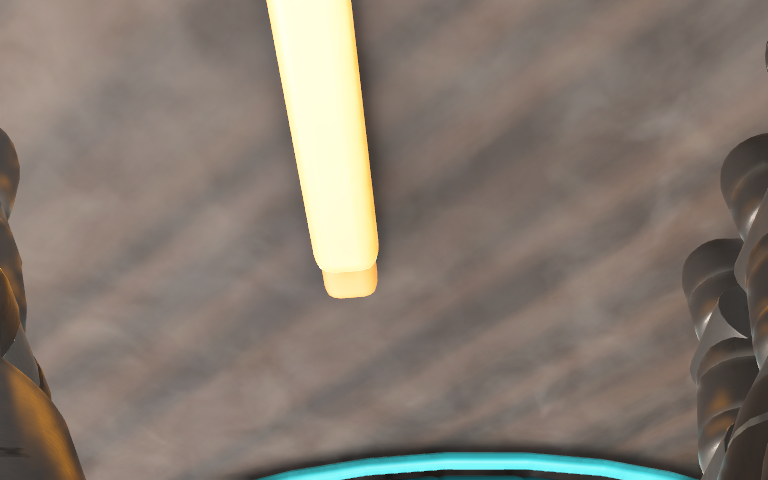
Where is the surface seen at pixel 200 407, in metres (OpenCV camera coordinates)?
(-0.093, 0.085, 0.350)

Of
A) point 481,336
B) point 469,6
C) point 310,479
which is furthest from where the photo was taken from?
point 310,479

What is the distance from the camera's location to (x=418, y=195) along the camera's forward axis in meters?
0.277

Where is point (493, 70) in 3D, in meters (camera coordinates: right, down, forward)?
(0.039, -0.060, 0.246)

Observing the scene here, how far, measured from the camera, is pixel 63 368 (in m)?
0.331

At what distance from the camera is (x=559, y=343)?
328 millimetres

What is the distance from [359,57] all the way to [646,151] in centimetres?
11.7

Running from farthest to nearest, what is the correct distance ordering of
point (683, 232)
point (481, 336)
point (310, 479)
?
point (310, 479)
point (481, 336)
point (683, 232)

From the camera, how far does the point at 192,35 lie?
0.236 meters

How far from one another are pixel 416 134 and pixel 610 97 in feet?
0.237

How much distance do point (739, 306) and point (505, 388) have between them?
203 millimetres

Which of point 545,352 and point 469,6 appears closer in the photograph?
point 469,6

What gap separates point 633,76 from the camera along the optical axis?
248mm

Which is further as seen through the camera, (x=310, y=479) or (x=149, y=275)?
(x=310, y=479)

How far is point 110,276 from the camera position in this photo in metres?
0.298

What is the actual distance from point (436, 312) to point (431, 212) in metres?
0.055

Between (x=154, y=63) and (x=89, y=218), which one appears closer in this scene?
(x=154, y=63)

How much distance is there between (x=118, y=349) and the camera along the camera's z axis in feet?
1.064

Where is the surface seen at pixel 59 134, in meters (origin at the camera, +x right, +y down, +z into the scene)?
(-0.121, -0.039, 0.257)

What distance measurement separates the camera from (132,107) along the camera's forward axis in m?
0.252

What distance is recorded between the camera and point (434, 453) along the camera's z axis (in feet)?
1.205

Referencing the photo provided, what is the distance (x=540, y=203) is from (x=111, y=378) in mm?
220

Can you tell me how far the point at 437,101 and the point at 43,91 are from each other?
0.465 feet
